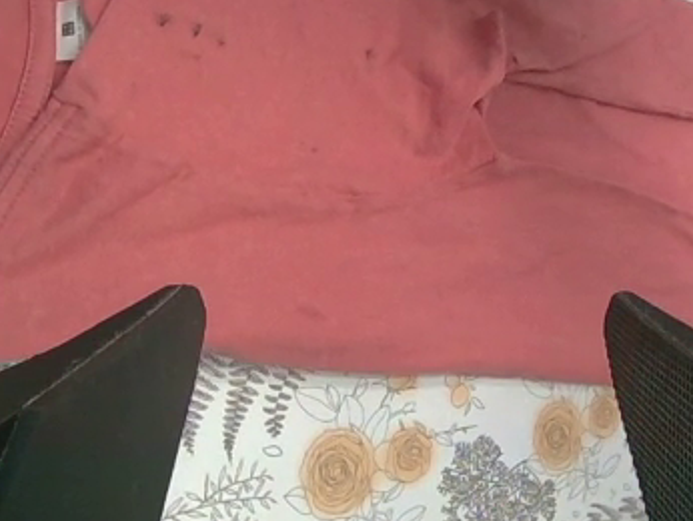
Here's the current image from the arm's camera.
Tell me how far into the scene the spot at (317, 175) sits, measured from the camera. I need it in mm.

375 millimetres

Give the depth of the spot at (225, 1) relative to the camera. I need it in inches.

13.5 inches

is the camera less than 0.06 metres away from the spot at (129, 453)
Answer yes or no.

no

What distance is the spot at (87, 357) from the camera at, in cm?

10.8 centimetres

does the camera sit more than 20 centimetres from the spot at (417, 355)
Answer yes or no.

yes

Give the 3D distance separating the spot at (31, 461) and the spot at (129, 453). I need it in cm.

3.0 centimetres

